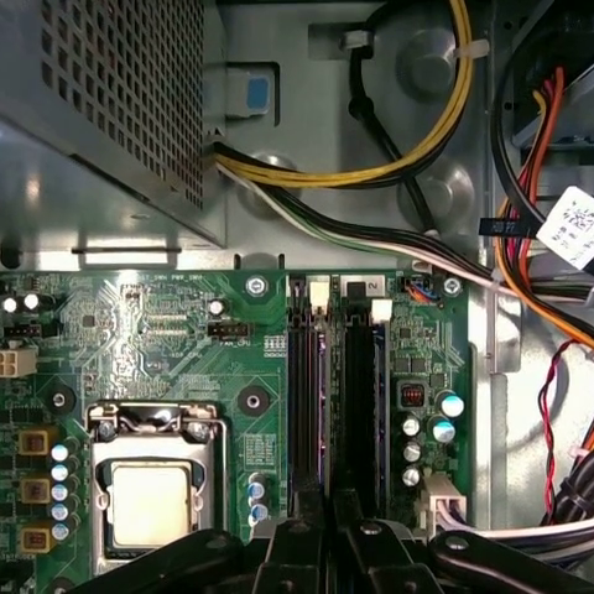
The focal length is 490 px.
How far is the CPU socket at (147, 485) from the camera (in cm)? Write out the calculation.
Physical size ≈ 5.0 cm
Opposite edges: (91, 488), (227, 482)
Apparent size = √((227 − 91)² + (488 − 482)²) = 136 px
Depth = focal length × physical size ÷ apparent size = 490 × 5.0 ÷ 136 = 18.0 cm
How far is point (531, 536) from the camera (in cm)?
12.8
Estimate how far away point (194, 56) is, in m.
0.146
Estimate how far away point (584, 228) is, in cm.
10.1
